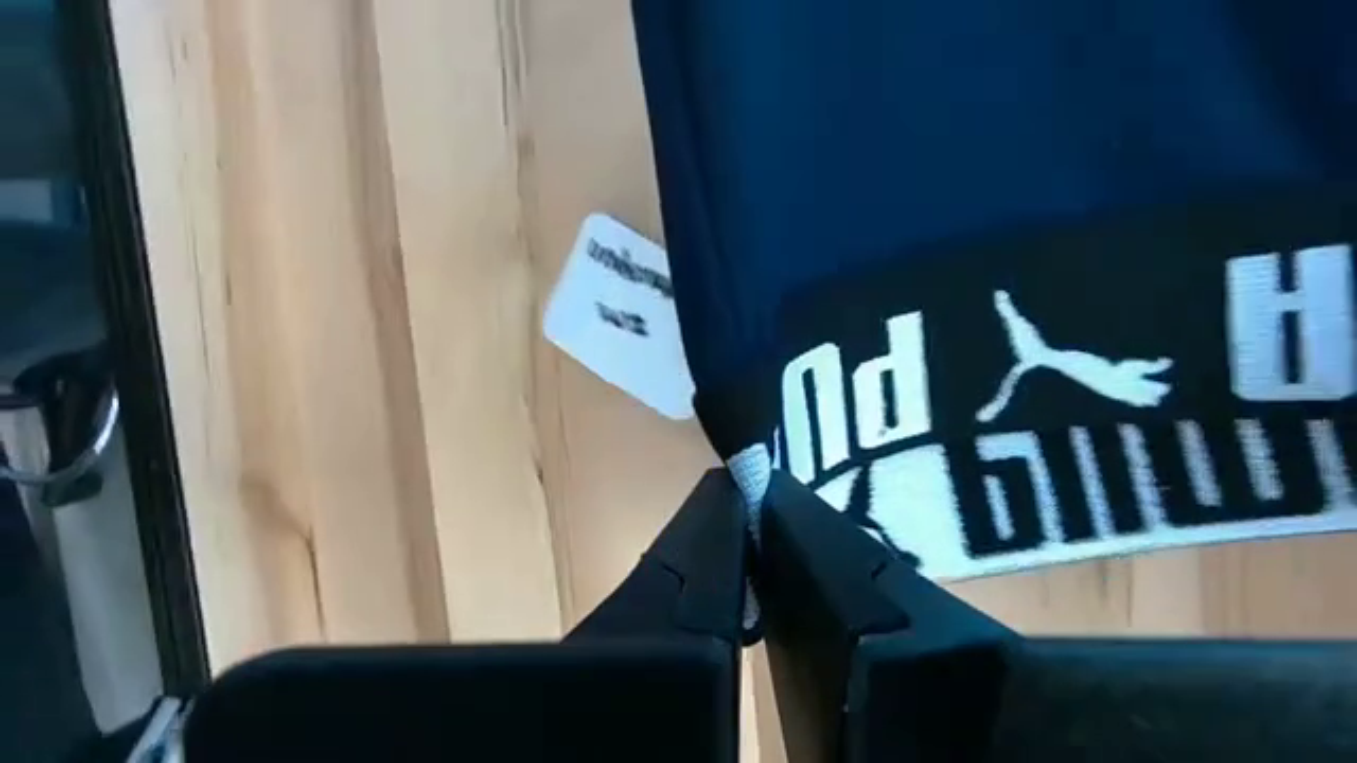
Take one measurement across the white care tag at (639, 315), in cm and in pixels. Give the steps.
Real size ≈ 3.3 cm
Edge pixels: (602, 378), (667, 269)
Apparent size = sqrt((667 - 602)^2 + (378 - 269)^2) = 127 px
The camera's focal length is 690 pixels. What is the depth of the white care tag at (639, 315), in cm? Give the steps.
Depth = focal length * real size / apparent size = 690 * 3.3 / 127 = 17.9 cm
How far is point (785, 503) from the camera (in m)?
0.090
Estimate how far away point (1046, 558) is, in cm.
14.9
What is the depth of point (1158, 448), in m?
0.143
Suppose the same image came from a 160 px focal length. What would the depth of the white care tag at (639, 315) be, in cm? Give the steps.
Depth = focal length * real size / apparent size = 160 * 3.3 / 127 = 4.2 cm
